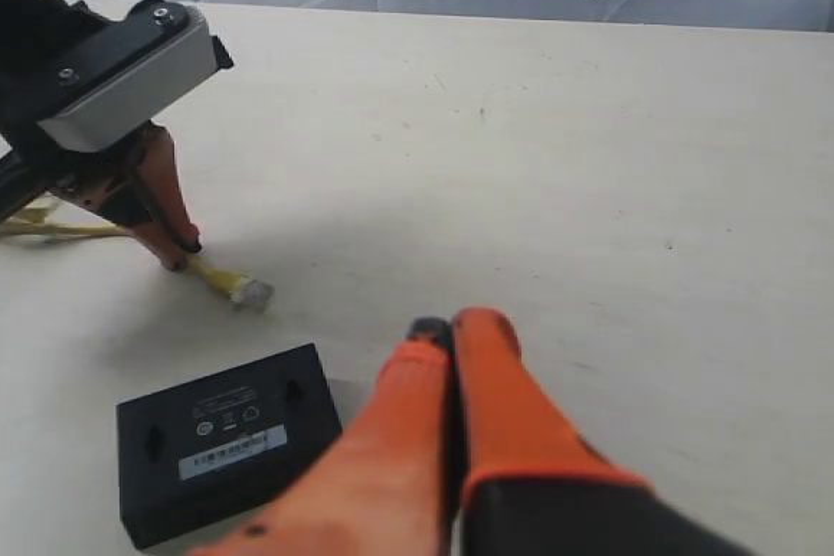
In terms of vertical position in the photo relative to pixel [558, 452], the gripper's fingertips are further up.
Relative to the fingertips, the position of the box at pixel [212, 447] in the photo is lower.
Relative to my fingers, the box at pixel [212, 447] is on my left.
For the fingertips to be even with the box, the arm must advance 12.5 centimeters.
